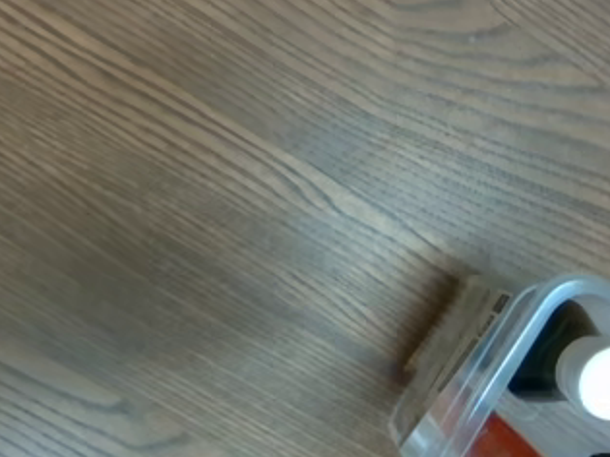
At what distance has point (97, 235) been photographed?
33.0 cm

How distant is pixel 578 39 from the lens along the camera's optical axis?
355mm

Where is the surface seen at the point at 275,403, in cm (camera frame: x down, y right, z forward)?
(9.8, -1.7, 34.7)

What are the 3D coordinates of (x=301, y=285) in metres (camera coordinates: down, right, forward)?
(0.032, -0.003, 0.344)

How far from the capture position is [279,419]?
0.348 metres

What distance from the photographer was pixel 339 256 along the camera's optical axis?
13.63 inches

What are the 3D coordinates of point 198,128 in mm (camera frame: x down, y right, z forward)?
(-52, -57, 333)

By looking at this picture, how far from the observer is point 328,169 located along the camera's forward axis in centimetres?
34.2

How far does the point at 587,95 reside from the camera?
35.7 cm

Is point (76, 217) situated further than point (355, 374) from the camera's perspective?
No

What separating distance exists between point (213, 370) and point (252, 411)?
0.032 metres

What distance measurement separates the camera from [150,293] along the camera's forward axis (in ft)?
1.099

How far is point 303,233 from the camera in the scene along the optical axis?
34.3cm

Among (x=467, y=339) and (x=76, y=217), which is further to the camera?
(x=467, y=339)

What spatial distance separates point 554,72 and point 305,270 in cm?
17.5

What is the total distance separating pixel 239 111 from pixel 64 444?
0.205 metres

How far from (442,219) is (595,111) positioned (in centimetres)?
10.5

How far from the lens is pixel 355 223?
0.346 meters

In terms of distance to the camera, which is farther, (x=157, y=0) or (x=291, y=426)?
(x=291, y=426)

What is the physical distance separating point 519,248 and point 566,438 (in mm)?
117

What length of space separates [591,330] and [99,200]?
24.4 centimetres
